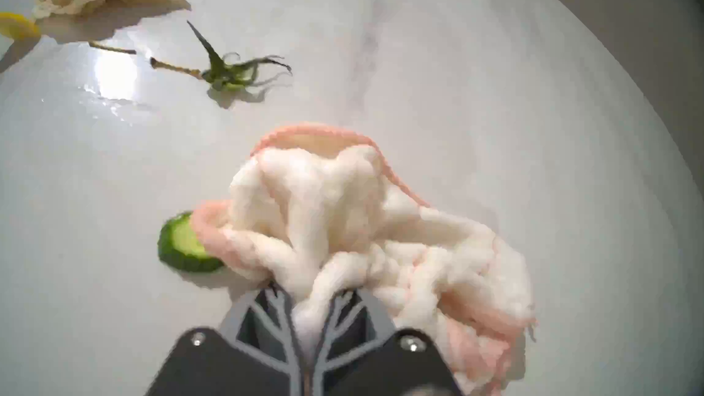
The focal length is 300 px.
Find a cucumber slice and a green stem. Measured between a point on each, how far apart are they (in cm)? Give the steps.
Cucumber slice: pixel (184, 243), depth ≈ 10.7 cm
Green stem: pixel (226, 73), depth ≈ 15.3 cm
Gap across the image ≈ 8.2 cm
Depth gap = 15.3 - 10.7 = 4.6 cm
Total distance = √(gap across the image² + depth gap²) = √(8.2² + 4.6²) = 9.4 cm
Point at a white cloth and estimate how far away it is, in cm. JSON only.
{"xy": [350, 227], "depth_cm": 10.4}
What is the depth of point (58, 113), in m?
0.12
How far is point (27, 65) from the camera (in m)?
0.13
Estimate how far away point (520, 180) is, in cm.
18.1
